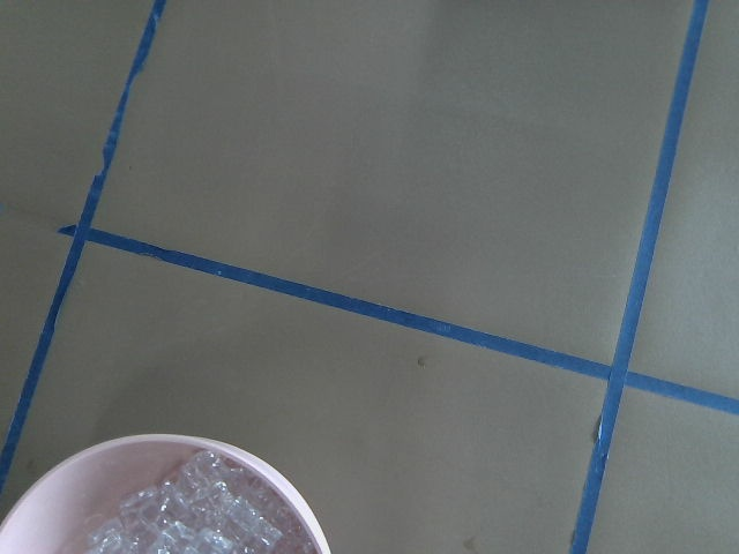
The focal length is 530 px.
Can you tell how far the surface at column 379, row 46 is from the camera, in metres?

0.405 m or so.

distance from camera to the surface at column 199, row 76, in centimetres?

41.3 cm, roughly.

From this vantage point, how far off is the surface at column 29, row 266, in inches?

Estimated at 15.9 in.

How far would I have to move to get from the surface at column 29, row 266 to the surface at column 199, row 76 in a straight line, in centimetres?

Looks like 19.4 cm.

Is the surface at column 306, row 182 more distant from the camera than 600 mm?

nope

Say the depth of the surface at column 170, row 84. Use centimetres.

The surface at column 170, row 84 sits about 41.4 cm away.

